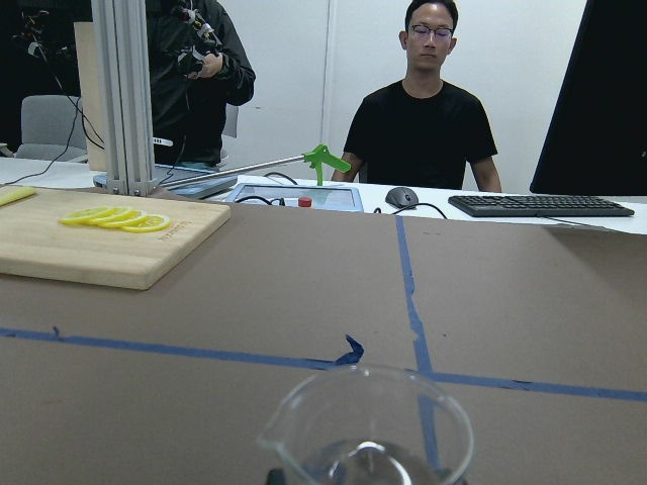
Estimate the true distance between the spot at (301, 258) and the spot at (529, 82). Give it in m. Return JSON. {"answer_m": 2.321}
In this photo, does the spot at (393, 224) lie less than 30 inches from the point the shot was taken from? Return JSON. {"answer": true}
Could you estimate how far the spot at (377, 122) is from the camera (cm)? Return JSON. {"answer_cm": 173.9}
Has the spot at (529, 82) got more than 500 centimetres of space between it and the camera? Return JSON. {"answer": false}
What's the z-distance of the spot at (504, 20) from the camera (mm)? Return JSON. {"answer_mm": 2315}
